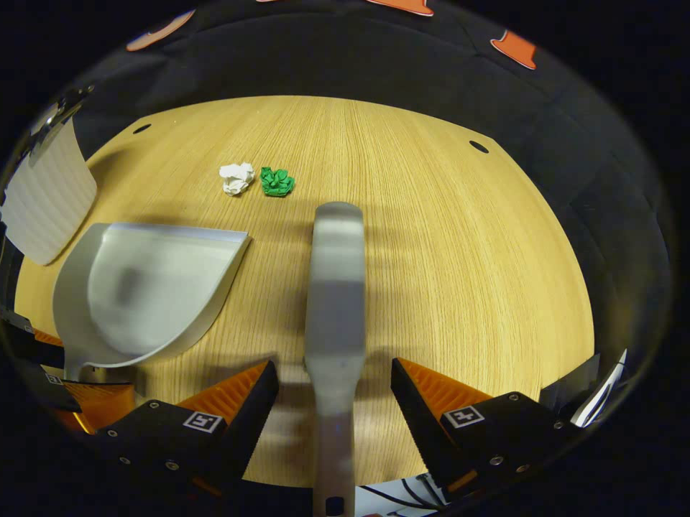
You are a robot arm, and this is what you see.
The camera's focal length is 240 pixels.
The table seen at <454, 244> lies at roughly 0.22 meters from the camera.
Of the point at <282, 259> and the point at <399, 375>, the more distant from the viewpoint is the point at <282, 259>.
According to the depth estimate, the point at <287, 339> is 0.15 meters from the camera.
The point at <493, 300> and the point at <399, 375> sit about 0.14 meters from each other.
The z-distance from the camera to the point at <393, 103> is 0.41 meters.
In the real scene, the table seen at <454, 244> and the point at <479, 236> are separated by 0.05 meters, point to point.
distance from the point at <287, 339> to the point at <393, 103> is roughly 0.57 meters
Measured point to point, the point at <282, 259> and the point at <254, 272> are 0.03 meters apart.
